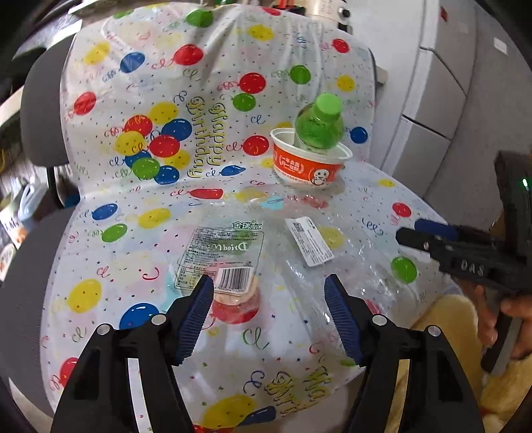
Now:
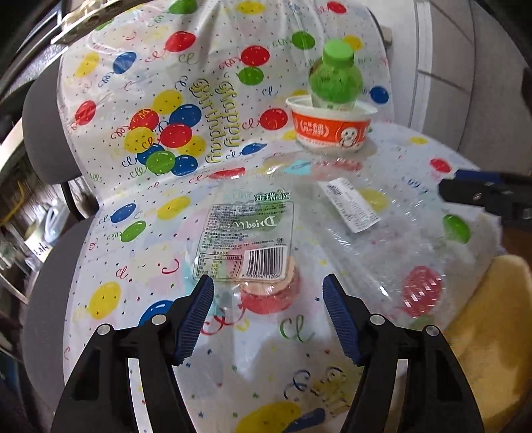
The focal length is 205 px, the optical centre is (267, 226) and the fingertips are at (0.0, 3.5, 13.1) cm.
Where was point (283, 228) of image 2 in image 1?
[252, 253]
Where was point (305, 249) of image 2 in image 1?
[267, 275]
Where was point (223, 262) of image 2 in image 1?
[200, 276]
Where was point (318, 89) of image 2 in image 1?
[302, 130]
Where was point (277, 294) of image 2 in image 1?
[240, 305]
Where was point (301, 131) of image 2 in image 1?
[278, 164]
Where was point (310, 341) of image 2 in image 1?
[265, 349]
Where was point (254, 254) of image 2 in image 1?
[226, 272]
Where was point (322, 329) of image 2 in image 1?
[274, 340]
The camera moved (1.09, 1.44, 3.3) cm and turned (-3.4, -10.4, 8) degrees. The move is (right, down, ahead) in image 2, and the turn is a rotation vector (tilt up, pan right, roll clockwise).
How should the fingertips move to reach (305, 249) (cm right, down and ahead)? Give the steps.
In image 1: (267, 275)
Lens distortion: small
Without the rotation = (267, 275) rotated by (3.4, 10.4, -8) degrees = (310, 260)
Disparity in y = 260 - 249 = 11 px
Pixels from centre = 260 - 226 = 34 px
Depth = (focal length * move down - pixels from centre * move ahead) / disparity = (205 * 1.44 - 34 * 3.3) / 11 = (295.2 - 112.2) / 11 = 183 / 11 = 16.6 cm
Right of the camera = (x - centre x) * depth / focal length = (305 - 267) * 16.6 / 205 = 3.1 cm
Down from the camera = (y - centre y) * depth / focal length = (249 - 226) * 16.6 / 205 = 1.9 cm
Offset = (right, down, depth) - fingertips = (3.1, 1.9, 16.6) - (0.0, 3.5, 13.1) = (3.1, -1.6, 3.5) cm
Between the fingers? no
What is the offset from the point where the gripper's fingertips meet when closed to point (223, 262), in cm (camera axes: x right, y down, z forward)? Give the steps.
In image 1: (200, 276)
Lens distortion: too large to triangulate
Depth ~ 15.9 cm
Right of the camera = (x - centre x) * depth / focal length = (223 - 267) * 15.9 / 205 = -3.4 cm
Down from the camera = (y - centre y) * depth / focal length = (262 - 226) * 15.9 / 205 = 2.8 cm
Offset = (right, down, depth) - fingertips = (-3.4, 2.8, 15.9) - (0.0, 3.5, 13.1) = (-3.4, -0.7, 2.8) cm
Between the fingers? no
